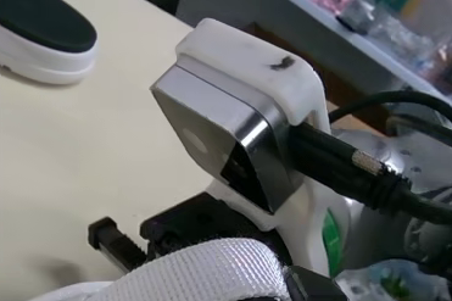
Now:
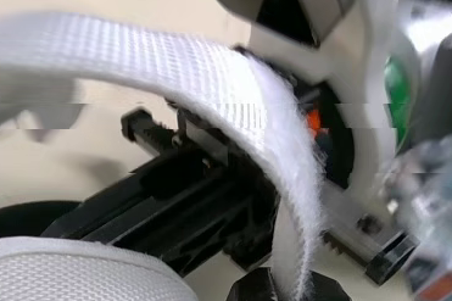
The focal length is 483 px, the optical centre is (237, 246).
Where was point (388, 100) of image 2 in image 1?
[323, 242]
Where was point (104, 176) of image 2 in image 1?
[65, 278]
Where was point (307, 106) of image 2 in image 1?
hidden
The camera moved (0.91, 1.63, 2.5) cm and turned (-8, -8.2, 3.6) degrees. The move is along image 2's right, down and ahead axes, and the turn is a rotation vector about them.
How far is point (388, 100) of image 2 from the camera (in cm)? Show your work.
Match in image 1: (323, 242)
Lens distortion: small
Without the rotation = (323, 242) rotated by (8, 8.2, -3.6) degrees = (396, 165)
Parallax in y = 165 - 100 = 65 px
Pixels from centre = 165 - 246 = -81 px
Depth = (focal length × move down - pixels from centre × move ahead) / parallax = (483 × 1.63 - (-81) × 2.5) / 65 = (787.29 - (-202.5)) / 65 = 989.79 / 65 = 15.2 cm
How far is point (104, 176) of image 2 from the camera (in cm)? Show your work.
Match in image 1: (65, 278)
Lens distortion: small
Without the rotation = (65, 278) rotated by (8, 8.2, -3.6) degrees = (140, 219)
Parallax in y = 219 - 176 = 43 px
Pixels from centre = 219 - 246 = -27 px
Depth = (focal length × move down - pixels from centre × move ahead) / parallax = (483 × 1.63 - (-27) × 2.5) / 43 = (787.29 - (-67.5)) / 43 = 854.79 / 43 = 19.9 cm
